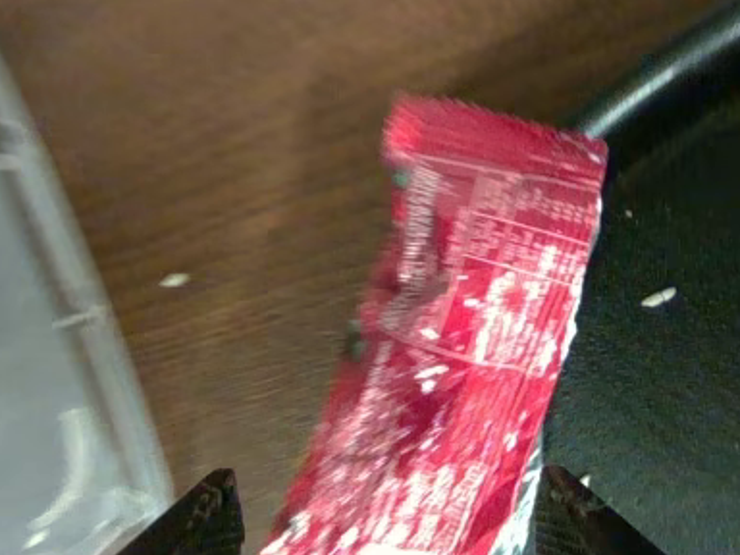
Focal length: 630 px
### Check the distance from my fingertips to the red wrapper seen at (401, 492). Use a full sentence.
Distance from the claw tips to the red wrapper is estimated at 1.0 in.

